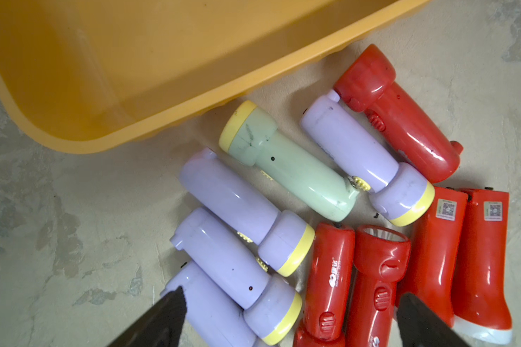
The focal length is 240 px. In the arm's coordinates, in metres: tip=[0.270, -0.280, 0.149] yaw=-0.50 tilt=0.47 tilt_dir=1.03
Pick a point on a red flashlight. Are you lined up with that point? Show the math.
Red flashlight: pixel (366, 87)
Spot straight below the gripper: (292, 242)
Error right in the image ≈ 0.059 m
Error up in the image ≈ 0.114 m
Image right, in the arm's axes = (cos(yaw), sin(yaw)) = (cos(-0.50), sin(-0.50)) = (0.878, -0.479)
Image up, in the arm's axes = (-sin(yaw), cos(yaw)) = (0.479, 0.878)
Move = error right · image right + error up · image up = 0.059 · (0.878, -0.479) + 0.114 · (0.479, 0.878) = (0.106, 0.072) m
New position = tip + move = (0.270, -0.280) + (0.106, 0.072) = (0.376, -0.208) m
Distance to move = √(0.106² + 0.072²) = 0.128 m
Lined up (within 0.02 m)? 0.128 ≥ 0.02, so no
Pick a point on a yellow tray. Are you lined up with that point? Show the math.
Yellow tray: pixel (112, 52)
Spot straight below the gripper: (292, 242)
Error right in the image ≈ -0.160 m
Error up in the image ≈ 0.154 m
Image right, in the arm's axes = (cos(yaw), sin(yaw)) = (cos(-0.50), sin(-0.50)) = (0.878, -0.479)
Image up, in the arm's axes = (-sin(yaw), cos(yaw)) = (0.479, 0.878)
Move = error right · image right + error up · image up = -0.160 · (0.878, -0.479) + 0.154 · (0.479, 0.878) = (-0.067, 0.212) m
New position = tip + move = (0.270, -0.280) + (-0.067, 0.212) = (0.203, -0.068) m
Distance to move = √((-0.067)² + 0.212²) = 0.222 m
Lined up (within 0.02 m)? 0.222 ≥ 0.02, so no
